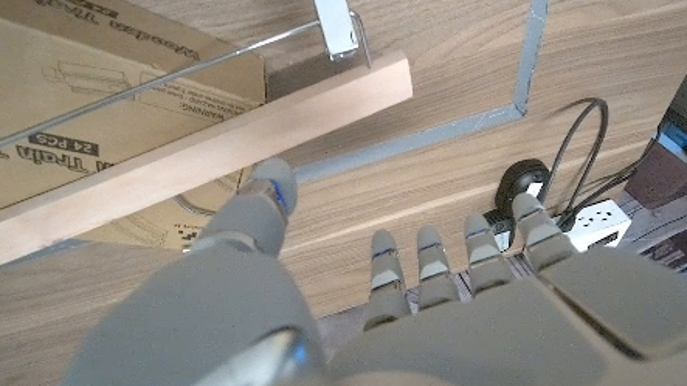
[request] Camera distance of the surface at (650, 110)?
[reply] Depth: 0.390m.
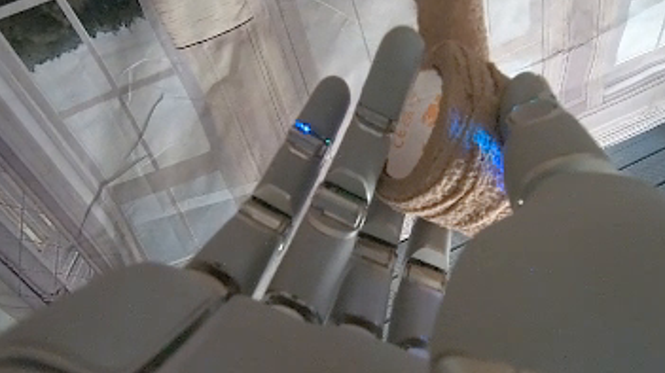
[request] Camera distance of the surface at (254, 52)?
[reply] Depth: 0.631m.
